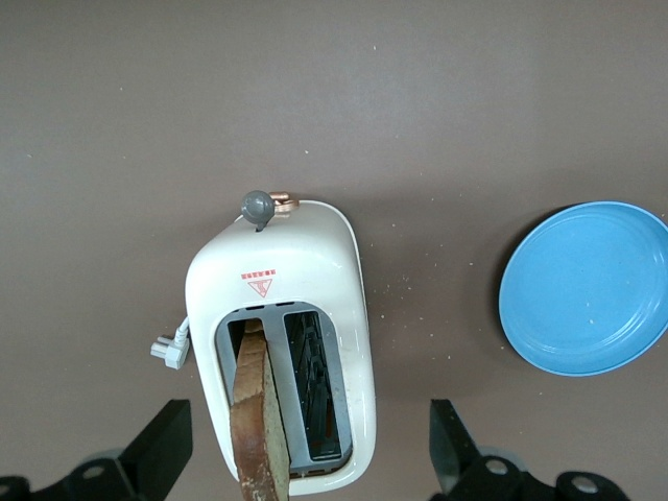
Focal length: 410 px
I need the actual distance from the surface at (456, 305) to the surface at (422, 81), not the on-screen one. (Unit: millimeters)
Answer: around 243 millimetres
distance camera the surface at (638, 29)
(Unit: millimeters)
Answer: around 390 millimetres
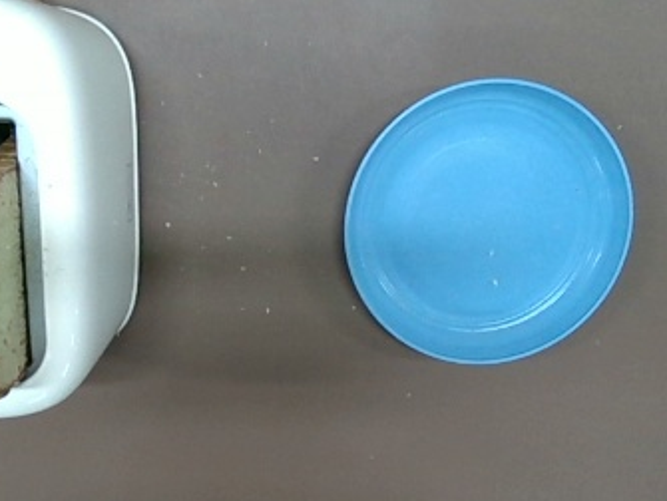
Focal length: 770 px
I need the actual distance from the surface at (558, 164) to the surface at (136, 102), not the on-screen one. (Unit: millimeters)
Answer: around 296 millimetres
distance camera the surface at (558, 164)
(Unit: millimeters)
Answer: around 557 millimetres
